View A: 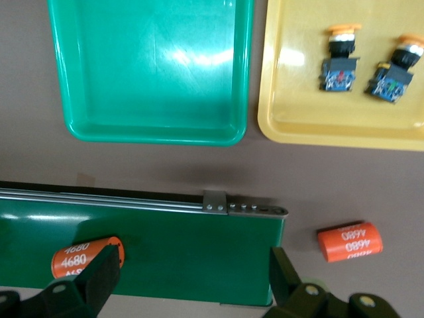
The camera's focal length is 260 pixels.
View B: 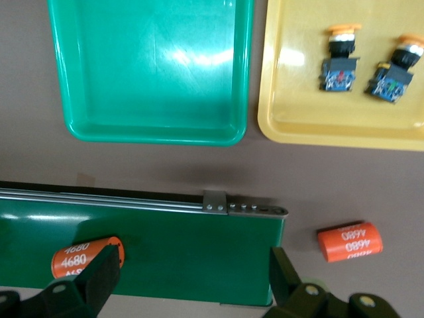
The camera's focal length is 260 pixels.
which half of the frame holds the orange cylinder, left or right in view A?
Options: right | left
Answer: right
